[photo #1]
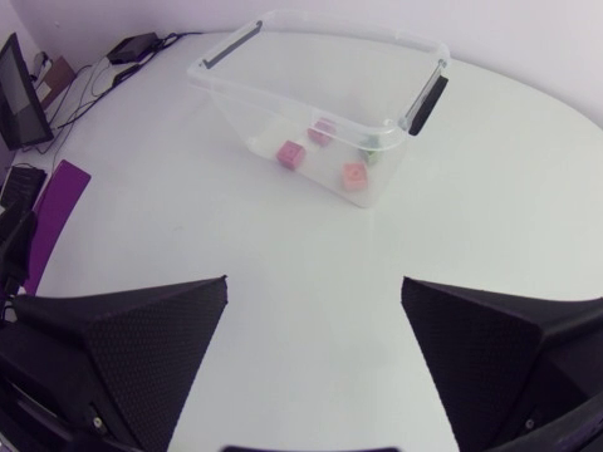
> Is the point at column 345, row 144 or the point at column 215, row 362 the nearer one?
the point at column 345, row 144
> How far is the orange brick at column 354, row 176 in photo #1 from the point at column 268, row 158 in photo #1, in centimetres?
17.3 cm
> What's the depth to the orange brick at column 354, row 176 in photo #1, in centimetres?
31.6 cm
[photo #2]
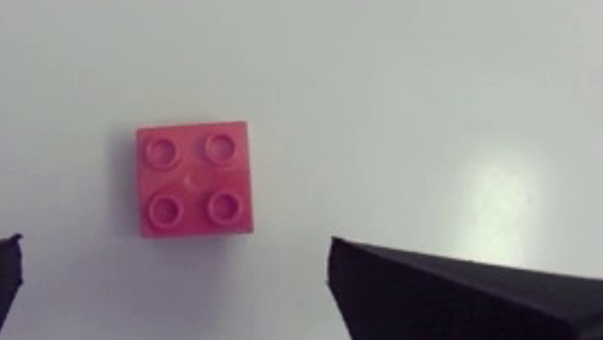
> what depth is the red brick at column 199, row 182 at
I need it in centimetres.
13.6 cm
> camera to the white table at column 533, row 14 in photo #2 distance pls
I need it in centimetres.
17.9 cm
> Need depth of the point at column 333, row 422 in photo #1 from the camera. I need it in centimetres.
27.2 cm
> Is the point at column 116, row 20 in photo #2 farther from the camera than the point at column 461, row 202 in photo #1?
no
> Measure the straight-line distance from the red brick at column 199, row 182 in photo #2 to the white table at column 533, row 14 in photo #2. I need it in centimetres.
14.4 cm
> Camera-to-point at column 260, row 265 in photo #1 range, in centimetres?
37.0 cm
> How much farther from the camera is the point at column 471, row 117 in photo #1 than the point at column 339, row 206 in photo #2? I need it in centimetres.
24.8 cm
